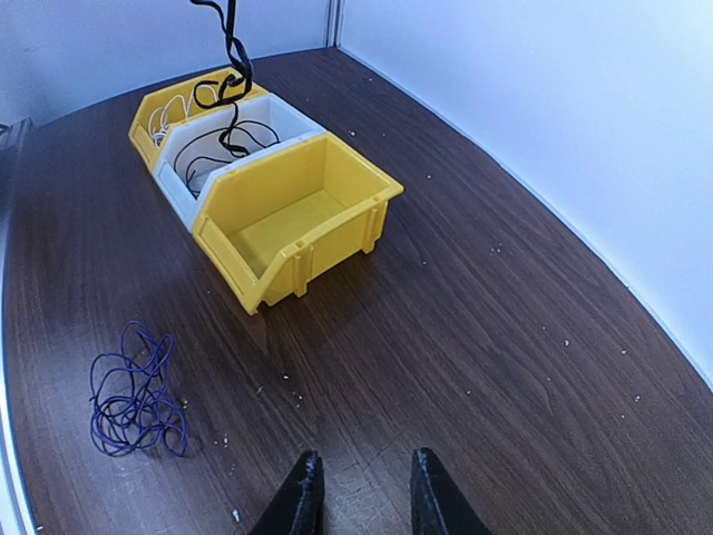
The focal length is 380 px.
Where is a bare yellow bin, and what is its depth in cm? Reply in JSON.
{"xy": [283, 217], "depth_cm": 41.9}
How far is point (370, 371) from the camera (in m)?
0.324
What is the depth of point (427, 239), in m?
0.431
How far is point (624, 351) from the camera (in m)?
0.364
